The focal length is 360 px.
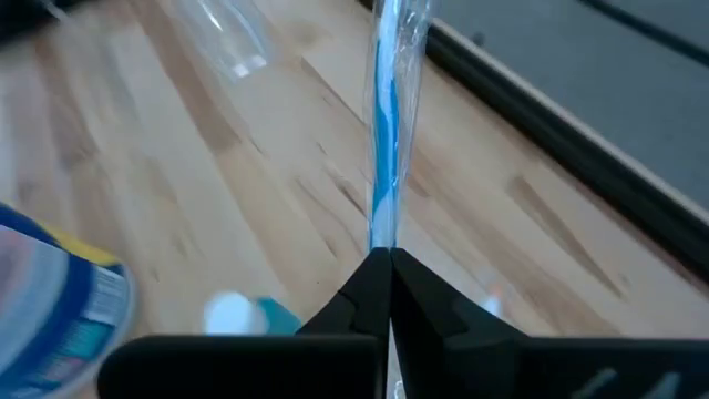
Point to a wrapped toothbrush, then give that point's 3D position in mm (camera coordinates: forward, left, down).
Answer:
[387,144], at (115, -10, -18)

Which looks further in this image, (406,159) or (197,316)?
(406,159)

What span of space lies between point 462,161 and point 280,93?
0.618 ft

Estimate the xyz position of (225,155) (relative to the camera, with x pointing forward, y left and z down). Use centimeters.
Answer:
(32.7, 11.8, -4.1)

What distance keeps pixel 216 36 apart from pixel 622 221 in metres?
0.438

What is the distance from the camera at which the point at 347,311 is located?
0.066m

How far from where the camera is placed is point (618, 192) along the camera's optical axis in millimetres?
252

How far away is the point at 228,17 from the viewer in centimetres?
43.2

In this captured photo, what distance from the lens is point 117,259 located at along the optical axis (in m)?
0.288

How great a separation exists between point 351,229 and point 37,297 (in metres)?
0.190

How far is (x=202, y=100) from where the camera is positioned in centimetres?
36.7

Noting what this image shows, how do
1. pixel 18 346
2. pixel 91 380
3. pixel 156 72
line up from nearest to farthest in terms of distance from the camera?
1. pixel 18 346
2. pixel 91 380
3. pixel 156 72

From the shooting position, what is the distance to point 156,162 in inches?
13.17

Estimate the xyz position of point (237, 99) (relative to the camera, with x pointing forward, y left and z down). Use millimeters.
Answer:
(361, 118, -102)

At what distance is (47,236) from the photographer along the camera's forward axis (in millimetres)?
209

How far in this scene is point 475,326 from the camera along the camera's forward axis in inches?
2.39

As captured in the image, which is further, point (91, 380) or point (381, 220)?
point (91, 380)

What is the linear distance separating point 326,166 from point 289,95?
97 millimetres
